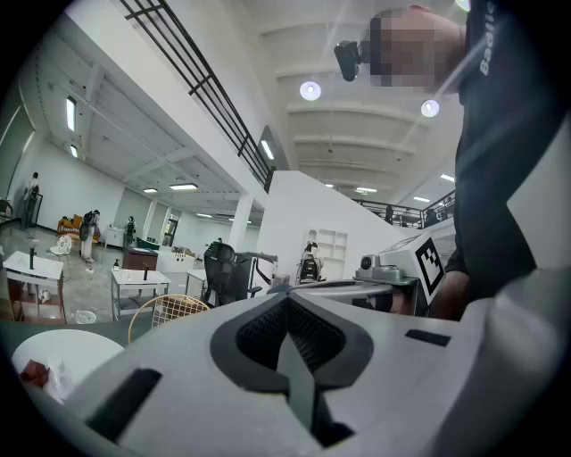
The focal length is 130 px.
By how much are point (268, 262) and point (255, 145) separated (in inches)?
114.11

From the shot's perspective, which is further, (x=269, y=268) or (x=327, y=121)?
(x=327, y=121)

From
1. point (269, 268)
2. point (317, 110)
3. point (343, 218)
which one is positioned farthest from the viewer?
point (317, 110)

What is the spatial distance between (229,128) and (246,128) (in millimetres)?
545

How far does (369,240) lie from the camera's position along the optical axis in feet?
9.78

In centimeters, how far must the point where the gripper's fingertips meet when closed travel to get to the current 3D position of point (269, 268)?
229.0

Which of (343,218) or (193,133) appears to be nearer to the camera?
(193,133)

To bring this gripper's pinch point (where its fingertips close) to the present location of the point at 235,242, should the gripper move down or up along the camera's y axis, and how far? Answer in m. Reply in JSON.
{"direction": "down", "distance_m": 0.291}

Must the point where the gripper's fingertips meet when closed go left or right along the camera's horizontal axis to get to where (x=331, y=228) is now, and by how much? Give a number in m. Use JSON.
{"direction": "right", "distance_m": 1.083}

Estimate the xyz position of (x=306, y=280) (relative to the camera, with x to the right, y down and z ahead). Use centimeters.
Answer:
(31.4, 85.5, 205.2)

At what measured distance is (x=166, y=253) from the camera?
11.495ft

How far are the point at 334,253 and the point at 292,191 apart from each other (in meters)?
2.00

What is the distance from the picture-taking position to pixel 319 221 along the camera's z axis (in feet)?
10.86

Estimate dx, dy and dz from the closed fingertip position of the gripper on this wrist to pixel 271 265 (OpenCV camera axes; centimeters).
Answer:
(-27.3, 62.3, 219.9)

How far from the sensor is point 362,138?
4286 mm

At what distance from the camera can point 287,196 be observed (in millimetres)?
3689

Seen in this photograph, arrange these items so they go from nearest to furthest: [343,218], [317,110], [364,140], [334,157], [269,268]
[269,268]
[343,218]
[317,110]
[364,140]
[334,157]

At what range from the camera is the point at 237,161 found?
2.40 metres

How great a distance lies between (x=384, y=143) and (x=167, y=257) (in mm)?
8882

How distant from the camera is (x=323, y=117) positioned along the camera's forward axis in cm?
389.4

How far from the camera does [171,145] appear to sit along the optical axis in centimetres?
178.7

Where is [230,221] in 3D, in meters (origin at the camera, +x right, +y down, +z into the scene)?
(-2.523, -0.243, 5.793)

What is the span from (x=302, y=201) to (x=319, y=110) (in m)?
3.34

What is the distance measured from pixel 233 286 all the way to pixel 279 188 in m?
3.10

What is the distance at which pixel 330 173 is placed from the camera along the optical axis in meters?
6.54

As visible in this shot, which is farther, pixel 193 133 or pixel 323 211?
pixel 323 211

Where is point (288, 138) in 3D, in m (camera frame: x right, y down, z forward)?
(0.073, -3.457, 4.710)
